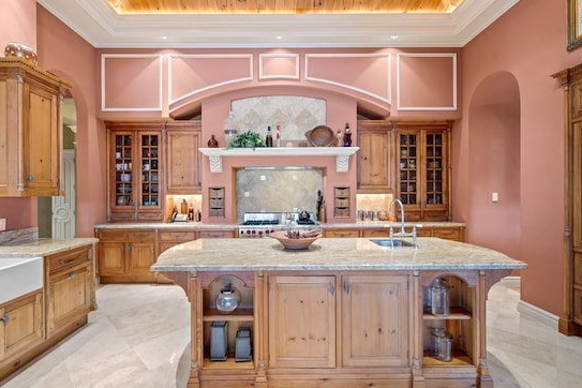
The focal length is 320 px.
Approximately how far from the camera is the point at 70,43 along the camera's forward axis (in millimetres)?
4211

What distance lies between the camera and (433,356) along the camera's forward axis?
92.0 inches

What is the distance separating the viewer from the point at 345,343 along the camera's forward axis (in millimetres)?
2200

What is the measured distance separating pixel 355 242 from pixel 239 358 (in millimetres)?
1347

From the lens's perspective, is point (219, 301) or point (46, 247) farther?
point (46, 247)

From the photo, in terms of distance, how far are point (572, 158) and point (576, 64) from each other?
91 centimetres

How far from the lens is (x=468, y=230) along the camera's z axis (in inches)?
196

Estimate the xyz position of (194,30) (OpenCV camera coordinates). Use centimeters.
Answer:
(-141, -238, 459)

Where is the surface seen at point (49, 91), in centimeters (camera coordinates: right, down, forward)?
(-235, -100, 302)

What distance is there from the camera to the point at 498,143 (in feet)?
16.4

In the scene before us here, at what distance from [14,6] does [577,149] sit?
5619mm

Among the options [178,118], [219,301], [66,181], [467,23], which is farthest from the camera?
[66,181]

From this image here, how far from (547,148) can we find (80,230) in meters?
6.07

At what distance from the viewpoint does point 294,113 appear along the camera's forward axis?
5.10m

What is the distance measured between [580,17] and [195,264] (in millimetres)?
4110

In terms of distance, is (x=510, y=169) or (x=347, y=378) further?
(x=510, y=169)

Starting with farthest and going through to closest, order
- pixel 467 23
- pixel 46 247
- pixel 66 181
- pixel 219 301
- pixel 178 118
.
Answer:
1. pixel 66 181
2. pixel 178 118
3. pixel 467 23
4. pixel 46 247
5. pixel 219 301

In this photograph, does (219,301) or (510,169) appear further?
(510,169)

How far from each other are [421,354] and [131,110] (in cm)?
497

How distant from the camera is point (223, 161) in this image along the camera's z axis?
16.4 ft

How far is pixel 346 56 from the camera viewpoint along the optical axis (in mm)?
5003

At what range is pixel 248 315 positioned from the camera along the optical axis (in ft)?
7.25

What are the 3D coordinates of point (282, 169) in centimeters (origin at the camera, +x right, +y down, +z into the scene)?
(-15, -40, 528)
